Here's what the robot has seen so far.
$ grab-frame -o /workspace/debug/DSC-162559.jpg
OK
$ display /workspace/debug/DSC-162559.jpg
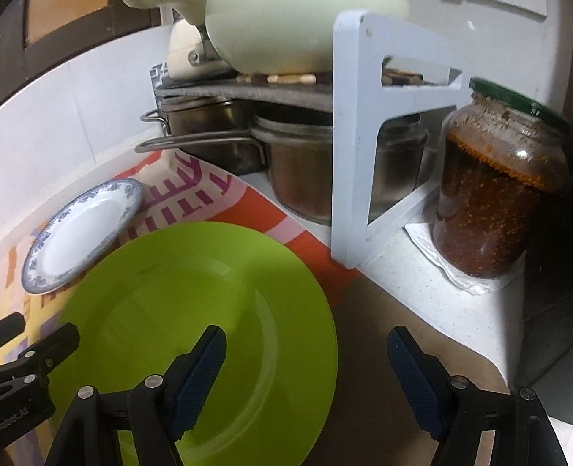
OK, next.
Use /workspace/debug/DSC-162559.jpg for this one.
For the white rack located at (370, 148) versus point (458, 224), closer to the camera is the white rack located at (370, 148).
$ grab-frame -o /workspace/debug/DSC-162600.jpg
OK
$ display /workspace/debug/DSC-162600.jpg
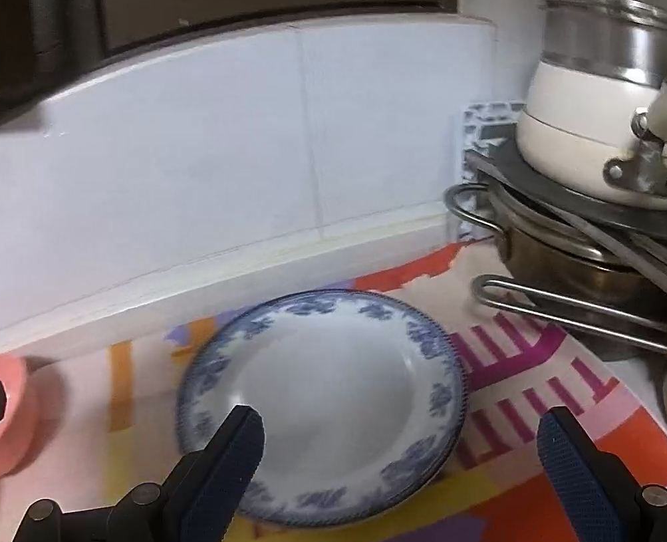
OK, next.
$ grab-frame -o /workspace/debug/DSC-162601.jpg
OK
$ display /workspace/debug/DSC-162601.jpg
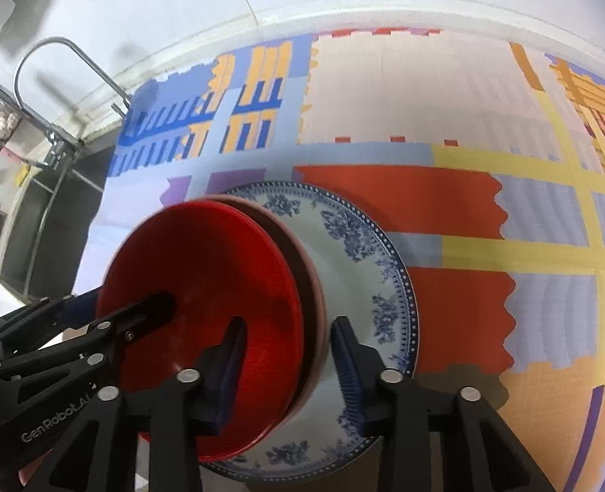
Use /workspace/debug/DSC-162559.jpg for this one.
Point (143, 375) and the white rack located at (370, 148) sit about 19.3 centimeters from each other.
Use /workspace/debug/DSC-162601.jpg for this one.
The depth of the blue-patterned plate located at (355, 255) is 17.2 centimeters.
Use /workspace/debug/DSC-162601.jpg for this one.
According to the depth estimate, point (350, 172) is 22.1 centimeters from the camera.
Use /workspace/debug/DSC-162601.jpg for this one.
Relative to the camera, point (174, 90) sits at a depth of 35.0 centimeters.
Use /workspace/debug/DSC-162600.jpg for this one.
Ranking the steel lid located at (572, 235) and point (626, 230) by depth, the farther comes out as the steel lid located at (572, 235).
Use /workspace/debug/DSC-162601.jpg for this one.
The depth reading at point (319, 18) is 27.6 centimeters.
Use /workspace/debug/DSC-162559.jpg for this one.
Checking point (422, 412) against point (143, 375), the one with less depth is point (422, 412).
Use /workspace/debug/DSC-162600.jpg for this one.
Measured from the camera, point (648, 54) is 18.1 centimeters away.
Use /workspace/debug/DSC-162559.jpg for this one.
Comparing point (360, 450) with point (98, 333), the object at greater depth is point (98, 333).
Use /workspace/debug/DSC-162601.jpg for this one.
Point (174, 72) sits 35.6 centimeters from the camera.
